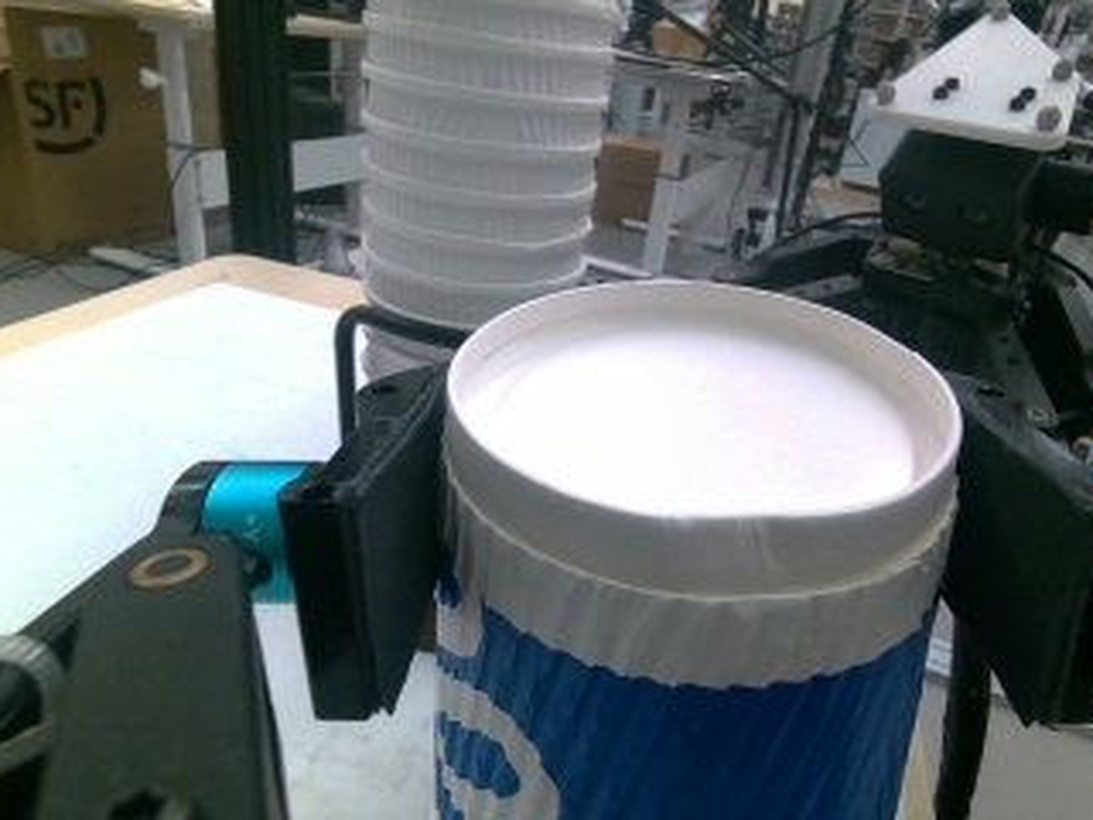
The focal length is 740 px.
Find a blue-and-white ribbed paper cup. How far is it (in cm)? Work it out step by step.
Pixel: (705, 435)
Endpoints: (453, 547), (942, 557)
Apparent span = √((942 - 453)² + (557 - 547)²) = 489 px
Actual span ≈ 5.3 cm
Depth = focal length · actual span / apparent span = 740 · 5.3 / 489 = 8.0 cm
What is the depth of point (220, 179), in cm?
203.3
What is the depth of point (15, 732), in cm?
5.9
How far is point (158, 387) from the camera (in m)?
0.426
